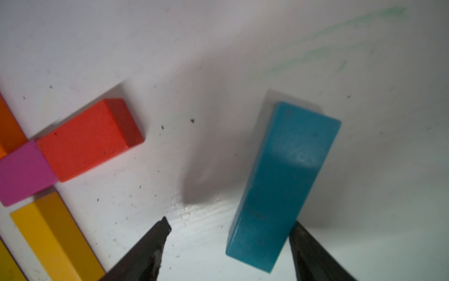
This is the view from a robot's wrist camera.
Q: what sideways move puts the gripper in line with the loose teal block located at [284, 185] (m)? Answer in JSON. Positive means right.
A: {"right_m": 0.031}
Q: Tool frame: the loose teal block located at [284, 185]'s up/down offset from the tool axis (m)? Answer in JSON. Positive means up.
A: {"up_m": 0.032}
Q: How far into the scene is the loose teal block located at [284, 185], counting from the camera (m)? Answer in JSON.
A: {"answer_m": 0.081}
